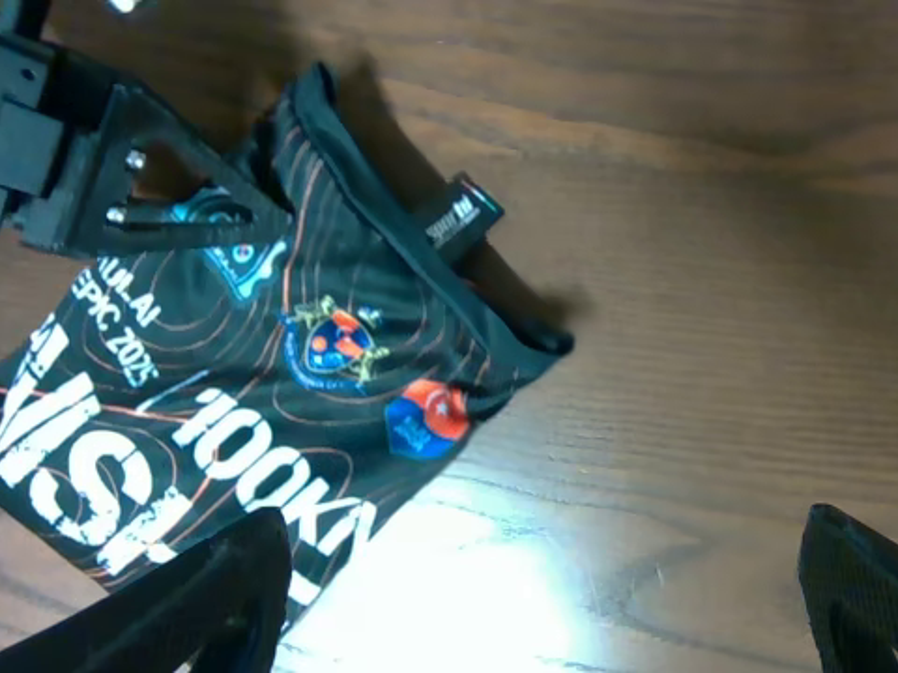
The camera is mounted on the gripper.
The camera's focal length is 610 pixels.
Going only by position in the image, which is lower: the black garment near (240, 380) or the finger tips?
the finger tips
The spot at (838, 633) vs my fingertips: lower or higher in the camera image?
lower
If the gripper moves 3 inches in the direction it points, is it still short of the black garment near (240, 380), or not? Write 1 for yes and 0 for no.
1
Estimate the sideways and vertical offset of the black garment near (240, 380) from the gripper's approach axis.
left by 5.6 inches, down by 2.6 inches
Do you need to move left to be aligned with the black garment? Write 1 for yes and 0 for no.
1
